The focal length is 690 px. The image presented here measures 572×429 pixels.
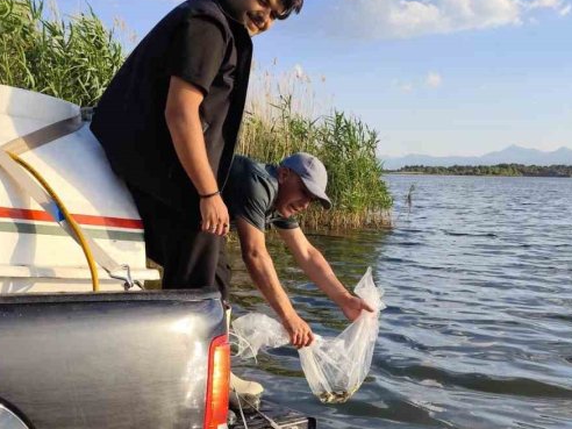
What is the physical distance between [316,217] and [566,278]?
5.79 m

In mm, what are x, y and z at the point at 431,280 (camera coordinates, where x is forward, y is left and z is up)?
(9526, -2057, -933)

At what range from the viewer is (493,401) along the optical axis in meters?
4.60

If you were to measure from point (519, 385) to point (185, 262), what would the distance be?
10.3ft

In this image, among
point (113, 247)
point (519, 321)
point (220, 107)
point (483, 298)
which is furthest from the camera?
point (483, 298)

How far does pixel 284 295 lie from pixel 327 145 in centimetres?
1069

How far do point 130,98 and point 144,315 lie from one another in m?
1.22

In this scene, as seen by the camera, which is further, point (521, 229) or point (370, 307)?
point (521, 229)

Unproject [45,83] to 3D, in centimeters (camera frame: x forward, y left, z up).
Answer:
(728, 242, 131)

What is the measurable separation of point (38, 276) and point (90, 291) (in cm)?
16

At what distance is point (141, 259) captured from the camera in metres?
2.51

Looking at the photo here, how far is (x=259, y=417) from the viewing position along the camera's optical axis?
3.06 metres

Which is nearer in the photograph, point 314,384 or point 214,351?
point 214,351

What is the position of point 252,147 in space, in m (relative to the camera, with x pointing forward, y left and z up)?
(12.37, 0.57, 1.17)

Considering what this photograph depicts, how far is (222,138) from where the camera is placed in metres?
3.00

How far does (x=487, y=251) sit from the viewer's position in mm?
12998

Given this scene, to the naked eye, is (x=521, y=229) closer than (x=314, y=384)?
No

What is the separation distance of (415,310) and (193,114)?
5296 millimetres

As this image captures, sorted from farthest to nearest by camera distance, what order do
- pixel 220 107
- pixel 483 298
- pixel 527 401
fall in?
pixel 483 298, pixel 527 401, pixel 220 107

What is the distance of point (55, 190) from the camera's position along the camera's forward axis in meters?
2.30

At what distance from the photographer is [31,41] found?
7.13 m

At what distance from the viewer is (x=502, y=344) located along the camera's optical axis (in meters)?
6.00

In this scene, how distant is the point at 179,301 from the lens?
78.8 inches
